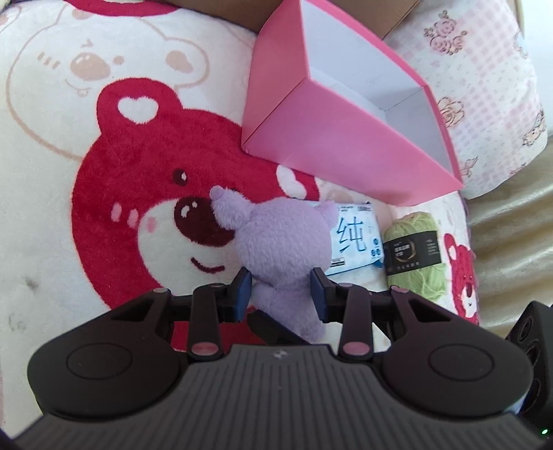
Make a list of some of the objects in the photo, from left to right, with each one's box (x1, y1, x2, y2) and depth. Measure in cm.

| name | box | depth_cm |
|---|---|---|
| brown cardboard box | [167, 0, 420, 38] | 27.6 |
| pink box | [242, 0, 462, 206] | 17.0 |
| white blue wipes pack | [325, 203, 384, 275] | 27.3 |
| green yarn ball | [383, 212, 446, 302] | 25.9 |

